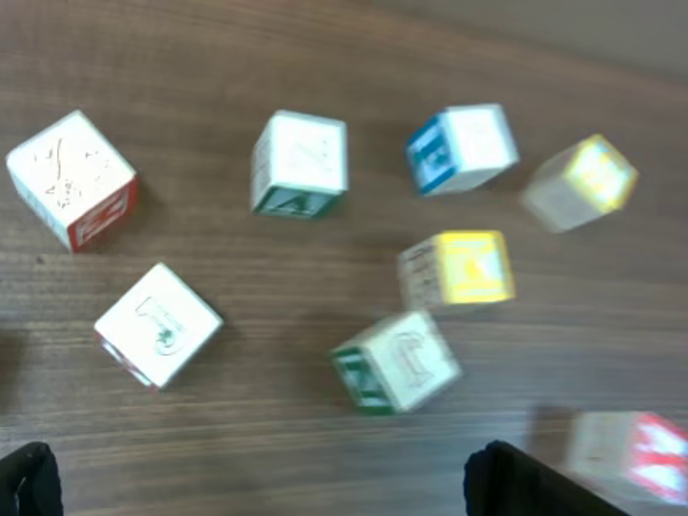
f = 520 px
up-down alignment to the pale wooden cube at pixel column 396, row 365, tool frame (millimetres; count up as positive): -37
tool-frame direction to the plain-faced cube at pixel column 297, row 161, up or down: up
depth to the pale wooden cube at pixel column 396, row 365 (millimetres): 190
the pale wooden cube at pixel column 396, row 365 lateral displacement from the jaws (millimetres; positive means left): -46
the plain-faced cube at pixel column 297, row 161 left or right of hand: right
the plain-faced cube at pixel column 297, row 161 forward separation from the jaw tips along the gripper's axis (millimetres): 129
